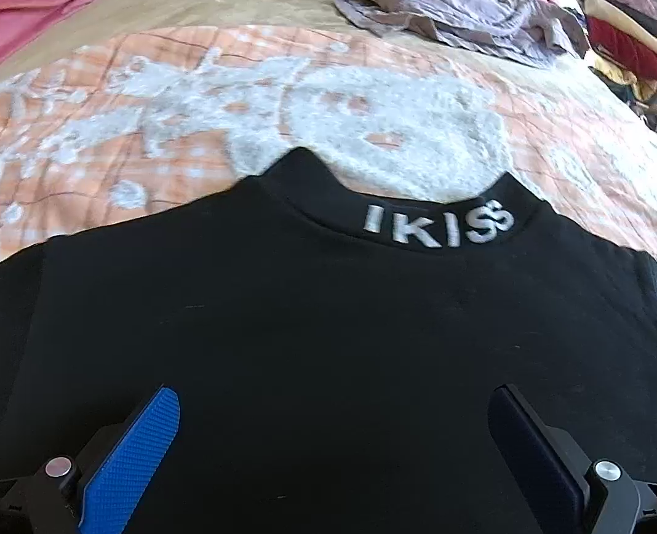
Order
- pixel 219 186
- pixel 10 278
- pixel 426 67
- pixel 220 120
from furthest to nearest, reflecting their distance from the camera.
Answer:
pixel 426 67 → pixel 220 120 → pixel 219 186 → pixel 10 278

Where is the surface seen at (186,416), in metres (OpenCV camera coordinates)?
(-0.046, 0.047, 0.109)

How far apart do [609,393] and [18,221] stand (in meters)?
0.319

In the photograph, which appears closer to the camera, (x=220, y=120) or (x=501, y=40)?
(x=220, y=120)

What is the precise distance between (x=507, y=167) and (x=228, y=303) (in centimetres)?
22.9

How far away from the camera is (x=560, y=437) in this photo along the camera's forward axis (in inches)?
2.95

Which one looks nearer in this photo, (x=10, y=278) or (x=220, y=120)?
(x=10, y=278)

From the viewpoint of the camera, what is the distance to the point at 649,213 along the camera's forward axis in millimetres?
270

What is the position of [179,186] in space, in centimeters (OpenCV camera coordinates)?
(-8.0, -4.4, 19.1)

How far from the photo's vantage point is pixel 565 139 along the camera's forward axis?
0.320 meters

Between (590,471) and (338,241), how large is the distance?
0.127 meters

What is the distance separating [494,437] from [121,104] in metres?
0.314

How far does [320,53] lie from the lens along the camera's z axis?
0.337 meters

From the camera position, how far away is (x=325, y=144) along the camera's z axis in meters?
0.231

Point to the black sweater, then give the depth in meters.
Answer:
(319,360), 0.129 meters

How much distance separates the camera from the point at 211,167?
20.4cm

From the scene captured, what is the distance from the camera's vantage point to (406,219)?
17.8 cm

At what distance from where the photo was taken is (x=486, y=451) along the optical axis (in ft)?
0.382

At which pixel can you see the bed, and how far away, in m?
(97, 139), 0.214 m
